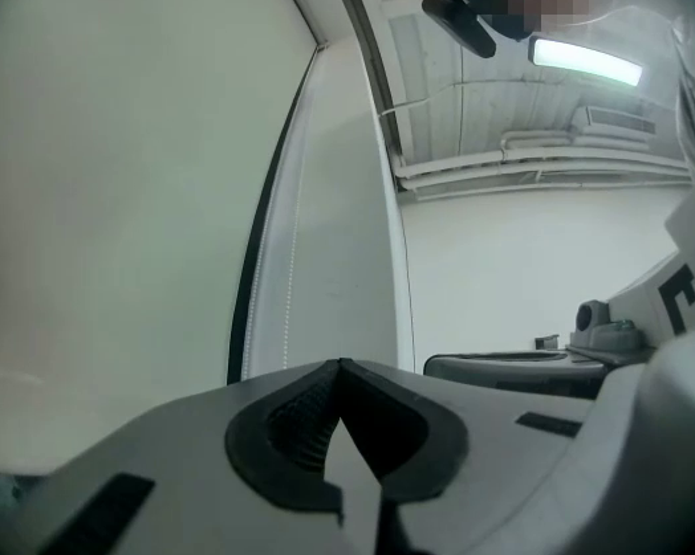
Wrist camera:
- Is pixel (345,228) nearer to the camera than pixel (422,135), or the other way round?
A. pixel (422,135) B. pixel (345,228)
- B. pixel (345,228)
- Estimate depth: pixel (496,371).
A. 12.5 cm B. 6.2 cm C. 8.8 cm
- C. 8.8 cm
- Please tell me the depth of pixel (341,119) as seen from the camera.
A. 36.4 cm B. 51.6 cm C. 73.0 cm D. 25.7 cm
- A. 36.4 cm
